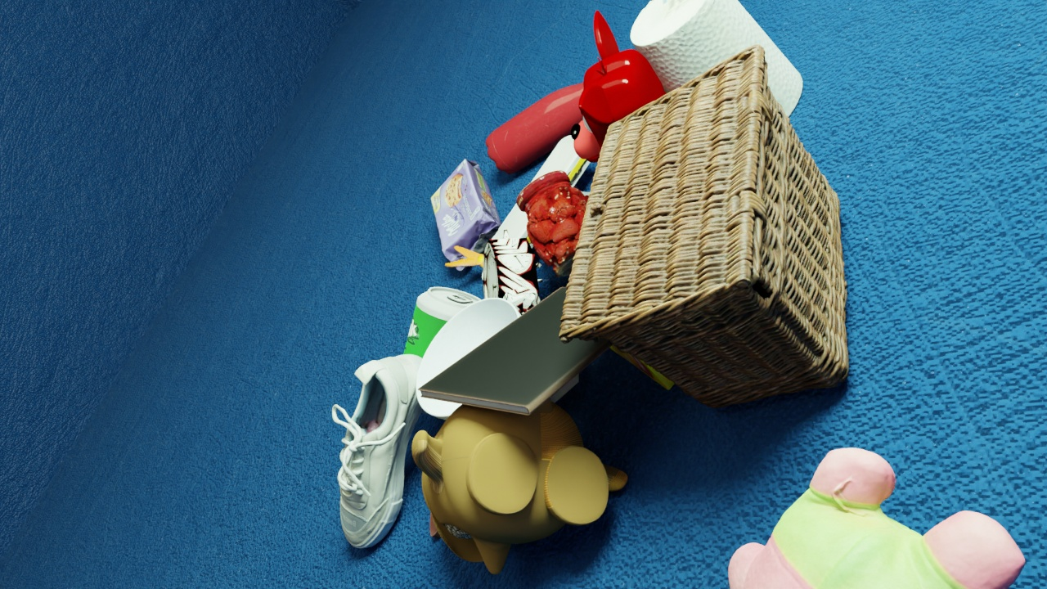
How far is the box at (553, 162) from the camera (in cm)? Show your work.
Edge pixels: (571, 135), (499, 239)
Actual span parallel to the image plane ≈ 16.7 cm
Apparent span = √((571 − 499)² + (239 − 135)²) = 126 px
Focal length ≈ 750 px
Depth = focal length × actual span ÷ apparent span = 750 × 16.7 ÷ 126 = 99.4 cm
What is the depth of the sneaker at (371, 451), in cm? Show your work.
Edge pixels: (377, 360), (372, 546)
Actual span parallel to the image plane ≈ 21.2 cm
Apparent span = √((377 − 372)² + (546 − 360)²) = 186 px
Depth = focal length × actual span ÷ apparent span = 750 × 21.2 ÷ 186 = 85.5 cm
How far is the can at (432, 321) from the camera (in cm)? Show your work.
Edge pixels: (403, 353), (466, 291)
Actual span parallel to the image plane ≈ 10.6 cm
Apparent span = √((466 − 403)² + (353 − 291)²) = 88 px
Depth = focal length × actual span ÷ apparent span = 750 × 10.6 ÷ 88 = 90.3 cm
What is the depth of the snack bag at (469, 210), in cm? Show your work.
Edge pixels: (464, 159), (448, 260)
Actual span parallel to the image plane ≈ 15.9 cm
Apparent span = √((464 − 448)² + (260 − 159)²) = 102 px
Depth = focal length × actual span ÷ apparent span = 750 × 15.9 ÷ 102 = 116.9 cm
